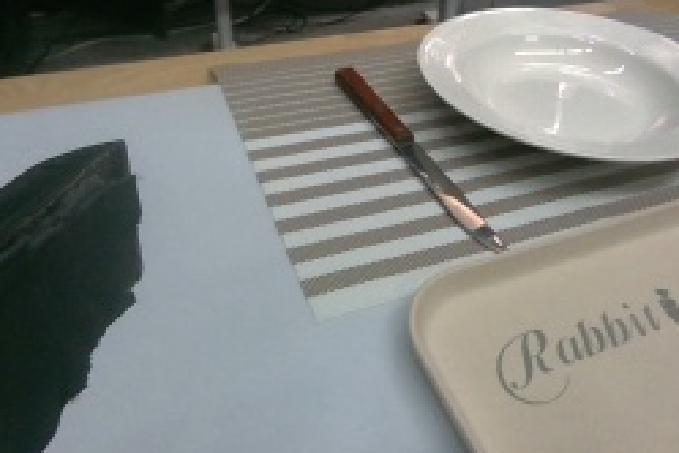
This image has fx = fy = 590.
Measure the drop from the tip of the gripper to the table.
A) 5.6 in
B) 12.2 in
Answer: A
